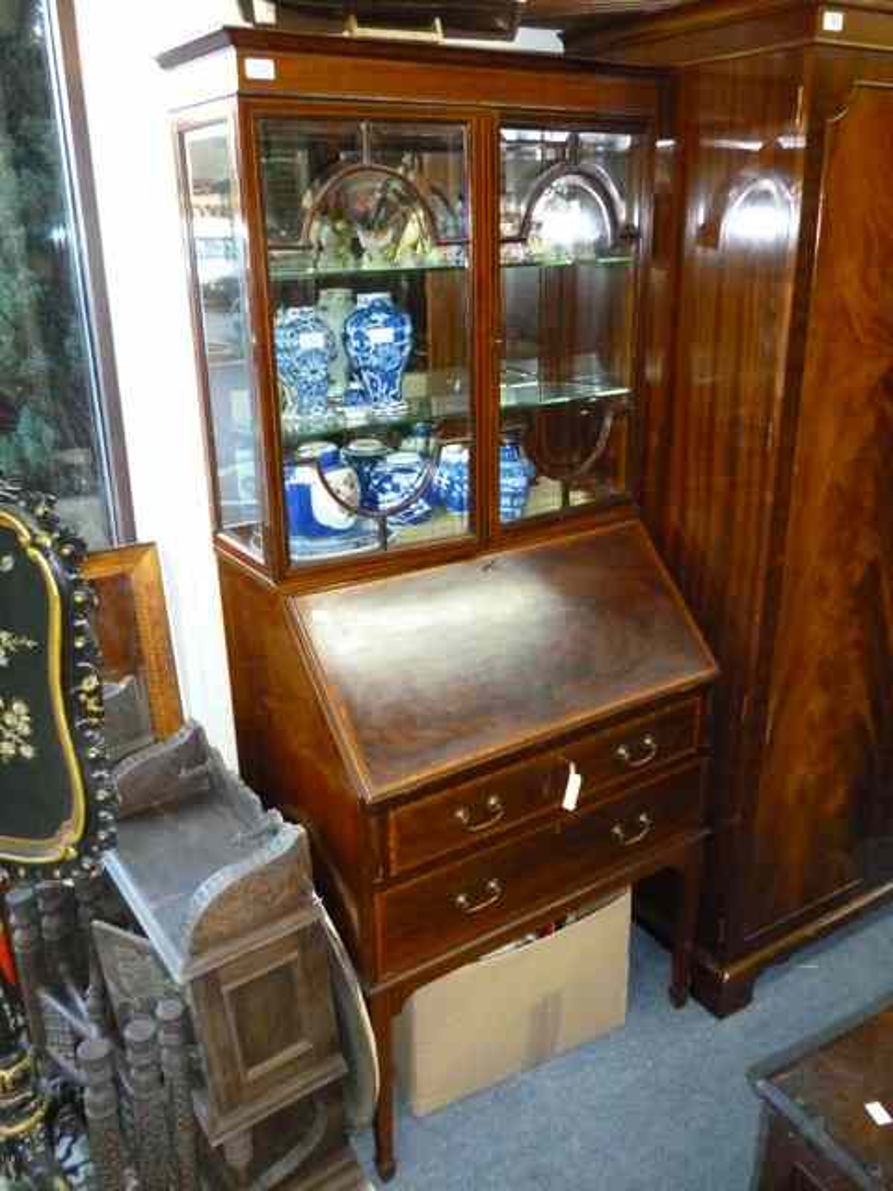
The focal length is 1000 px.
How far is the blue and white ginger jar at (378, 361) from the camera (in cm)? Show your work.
Edges: (378, 293), (378, 414)
Physical size ≈ 21.7 cm
Size in pixels = 414 − 293 = 121 px
Distance from the camera = focal length × physical size / size in pixels = 1000 × 21.7 / 121 = 179.3 cm
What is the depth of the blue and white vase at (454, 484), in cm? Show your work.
Edges: (452, 443), (452, 515)
Physical size ≈ 13.4 cm
Size in pixels = 515 − 443 = 72 px
Distance from the camera = focal length × physical size / size in pixels = 1000 × 13.4 / 72 = 186.1 cm
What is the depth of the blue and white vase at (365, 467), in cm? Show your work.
Edges: (373, 437), (360, 505)
Physical size ≈ 12.6 cm
Size in pixels = √((373 − 360)² + (505 − 437)²) = 69 px
Distance from the camera = focal length × physical size / size in pixels = 1000 × 12.6 / 69 = 182.6 cm
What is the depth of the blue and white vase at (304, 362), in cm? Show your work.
Edges: (299, 306), (312, 420)
Physical size ≈ 19.6 cm
Size in pixels = √((312 − 299)² + (420 − 306)²) = 115 px
Distance from the camera = focal length × physical size / size in pixels = 1000 × 19.6 / 115 = 170.4 cm
